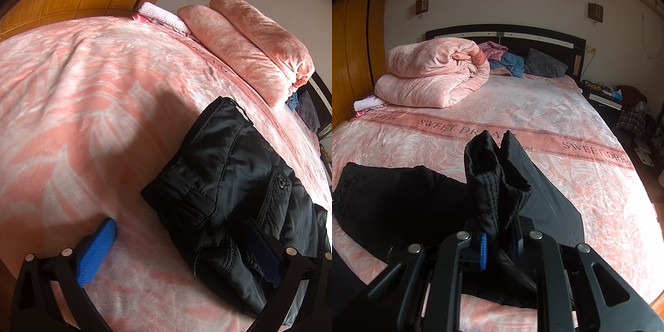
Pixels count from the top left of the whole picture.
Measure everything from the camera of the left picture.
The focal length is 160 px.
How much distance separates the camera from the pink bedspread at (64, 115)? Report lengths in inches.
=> Around 4.6 in
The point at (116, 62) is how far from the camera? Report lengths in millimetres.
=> Around 184 mm
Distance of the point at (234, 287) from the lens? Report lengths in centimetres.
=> Around 7.9 cm
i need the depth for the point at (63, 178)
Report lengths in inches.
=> Around 3.7 in
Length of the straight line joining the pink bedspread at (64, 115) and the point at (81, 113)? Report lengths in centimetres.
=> Around 1.6 cm
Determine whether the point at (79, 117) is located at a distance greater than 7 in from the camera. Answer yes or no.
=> No
